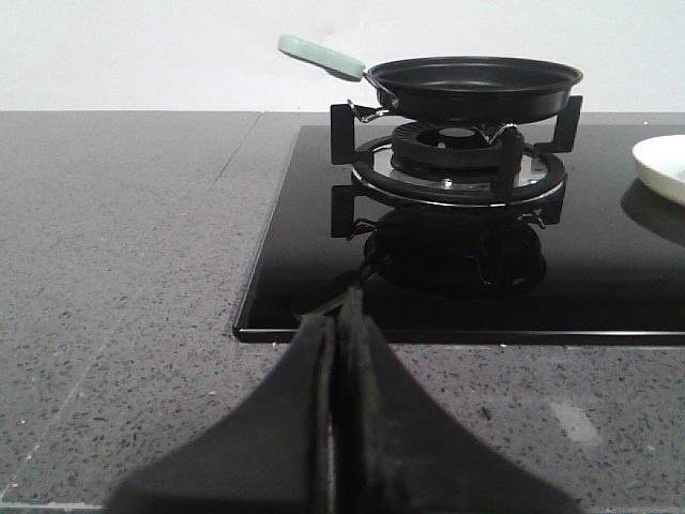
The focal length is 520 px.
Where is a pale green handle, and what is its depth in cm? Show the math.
Pixel: (346, 66)
Endpoints: (279, 42), (363, 73)
Size in pixels = √((363 − 279)² + (73 − 42)²) = 90 px
True size ≈ 6.3 cm
Distance from the camera = focal length × true size ÷ size in pixels = 520 × 6.3 ÷ 90 = 36.4 cm
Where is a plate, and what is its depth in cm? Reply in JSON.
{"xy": [659, 155], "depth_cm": 46.1}
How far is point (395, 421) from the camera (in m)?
0.07
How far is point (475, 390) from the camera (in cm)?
22.2
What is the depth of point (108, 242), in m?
0.35
